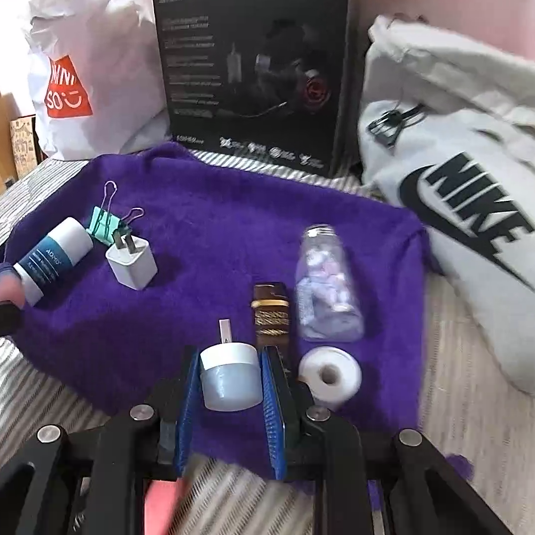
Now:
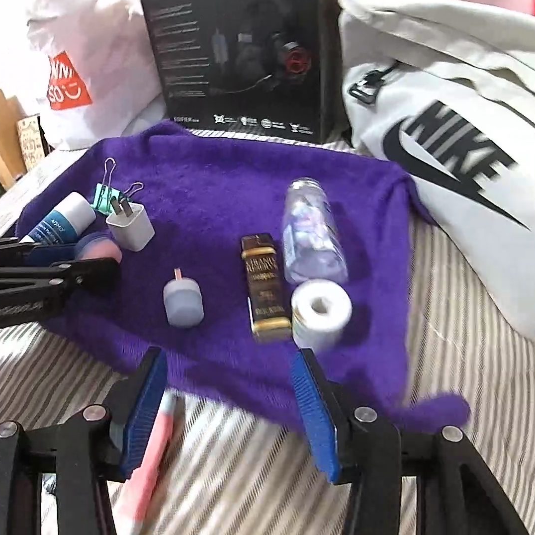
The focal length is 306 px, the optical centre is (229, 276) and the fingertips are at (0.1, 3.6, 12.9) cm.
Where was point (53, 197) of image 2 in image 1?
[47, 221]
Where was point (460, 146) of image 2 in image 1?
[481, 205]
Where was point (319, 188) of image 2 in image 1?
[335, 237]
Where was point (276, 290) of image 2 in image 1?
[285, 347]
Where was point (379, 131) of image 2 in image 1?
[396, 175]
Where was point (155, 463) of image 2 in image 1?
[166, 523]
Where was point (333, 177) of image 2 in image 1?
[345, 220]
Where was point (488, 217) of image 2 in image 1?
[501, 279]
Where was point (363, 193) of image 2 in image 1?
[376, 240]
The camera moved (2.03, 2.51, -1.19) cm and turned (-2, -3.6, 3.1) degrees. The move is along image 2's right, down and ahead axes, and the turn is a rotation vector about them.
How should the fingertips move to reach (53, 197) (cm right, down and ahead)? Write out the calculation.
Same point in image 1: (47, 221)
Lens distortion: too large to triangulate
Depth: about 27.7 cm
Right of the camera: about -18.7 cm
Down from the camera: about -8.4 cm
From the fingertips = (right, down, depth) - fingertips = (-18.7, -8.4, 27.7) - (0.1, 3.6, 12.9) = (-18.8, -12.0, 14.8) cm
Would closing now pinch that exact spot? no
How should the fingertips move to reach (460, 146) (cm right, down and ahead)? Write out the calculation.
Same point in image 1: (481, 205)
Lens distortion: too large to triangulate
Depth: about 15.0 cm
Right of the camera: about 15.7 cm
Down from the camera: about -8.8 cm
From the fingertips = (right, down, depth) - fingertips = (15.7, -8.8, 15.0) - (0.1, 3.6, 12.9) = (15.6, -12.4, 2.1) cm
Would closing now pinch that exact spot? no
